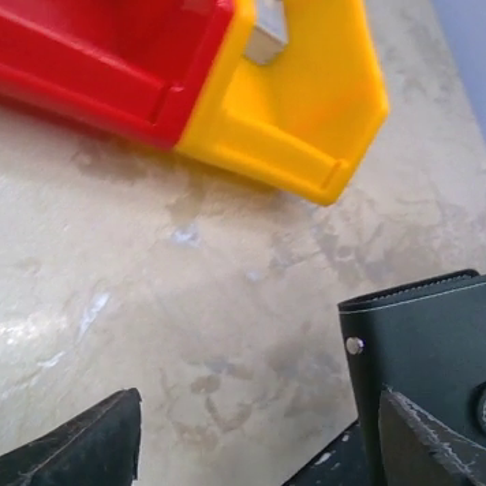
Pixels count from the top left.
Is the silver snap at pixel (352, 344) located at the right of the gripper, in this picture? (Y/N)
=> Y.
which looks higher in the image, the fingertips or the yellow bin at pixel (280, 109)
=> The yellow bin at pixel (280, 109).
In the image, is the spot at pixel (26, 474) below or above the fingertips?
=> Below.
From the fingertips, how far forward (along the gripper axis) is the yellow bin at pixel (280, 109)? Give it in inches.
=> Approx. 10 inches.
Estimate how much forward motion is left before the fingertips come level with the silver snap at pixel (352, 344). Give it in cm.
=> Approx. 5 centimeters.
